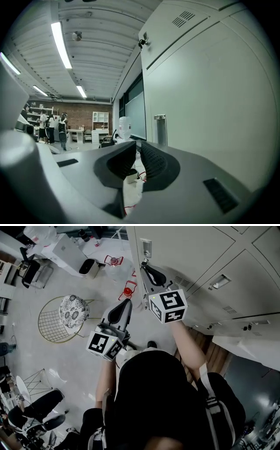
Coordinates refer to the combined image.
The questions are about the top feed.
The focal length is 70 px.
Q: From where this photo was taken, how far away is the surface at <165, 89>?
A: Roughly 15.5 cm.
Q: Looking at this photo, would you say the door handle @ <159, 130> is nearer to the camera than the surface at <189, 118>? (yes/no)
A: No.
Q: What's the distance from my viewpoint to the surface at <114, 123>?
A: Roughly 362.3 cm.
Q: Would you say the surface at <136, 166> sits under 60 cm away from the camera? (yes/no)
A: No.
Q: Which is closest to the camera between the surface at <130, 91> and the surface at <84, 125>?
A: The surface at <130, 91>.
Q: how far between the surface at <165, 89> and the door handle @ <159, 130>
A: Roughly 10.5 cm.
Q: Can you tell how far the surface at <174, 105> is from the camera?
A: Roughly 13.2 cm.
